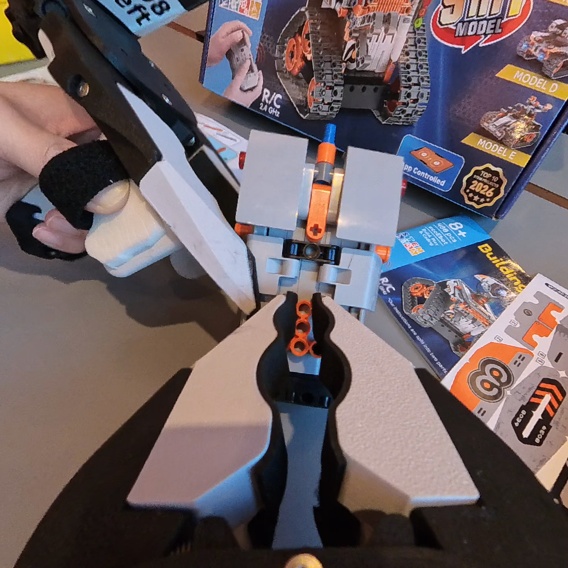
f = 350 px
The camera is separated from the point at column 521, row 387 by 8 in.
The depth at the point at column 370, row 287 is 6 in.
Of the point at column 544, row 128 and the point at column 84, row 494, the one nearer the lens is the point at column 84, row 494.
